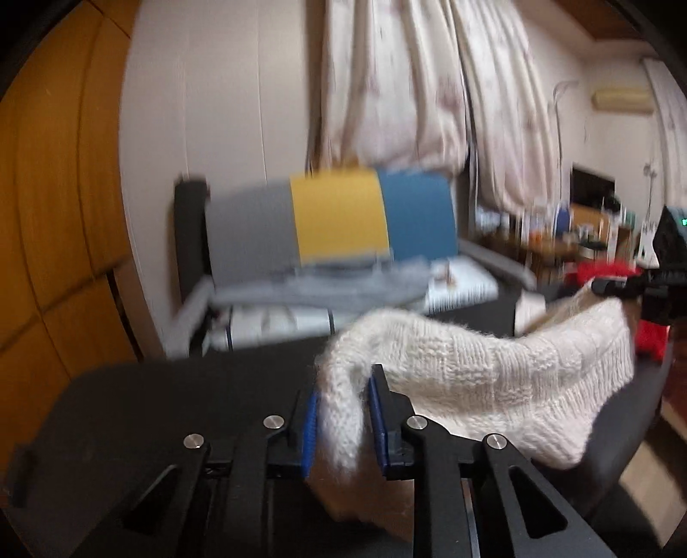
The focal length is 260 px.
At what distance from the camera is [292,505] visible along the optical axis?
0.772ft

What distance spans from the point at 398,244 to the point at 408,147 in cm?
53.9

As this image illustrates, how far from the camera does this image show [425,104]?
1028 mm

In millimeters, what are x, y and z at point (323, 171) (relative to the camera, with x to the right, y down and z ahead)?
(-95, -628, 1160)

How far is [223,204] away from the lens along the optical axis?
0.984 meters

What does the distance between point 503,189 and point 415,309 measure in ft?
3.738

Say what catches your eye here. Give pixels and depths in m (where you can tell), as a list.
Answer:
- cream knitted sweater (494,374): 0.118 m
- red garment (601,271)
- grey garment (326,288): 0.917 m
- black table (172,408): 0.367 m

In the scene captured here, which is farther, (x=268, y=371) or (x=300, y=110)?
(x=300, y=110)

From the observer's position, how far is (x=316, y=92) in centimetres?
102.9

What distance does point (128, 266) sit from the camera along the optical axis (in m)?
1.041

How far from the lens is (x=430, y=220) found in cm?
116.0

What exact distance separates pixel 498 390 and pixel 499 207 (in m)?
1.605

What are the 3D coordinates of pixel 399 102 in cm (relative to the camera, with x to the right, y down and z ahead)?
(28.2, -100.8, 103.5)

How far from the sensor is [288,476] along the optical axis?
64 millimetres

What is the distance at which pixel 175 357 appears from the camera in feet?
1.647

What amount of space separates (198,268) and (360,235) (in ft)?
2.407

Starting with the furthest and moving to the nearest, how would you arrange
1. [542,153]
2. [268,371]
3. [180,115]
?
[542,153]
[180,115]
[268,371]
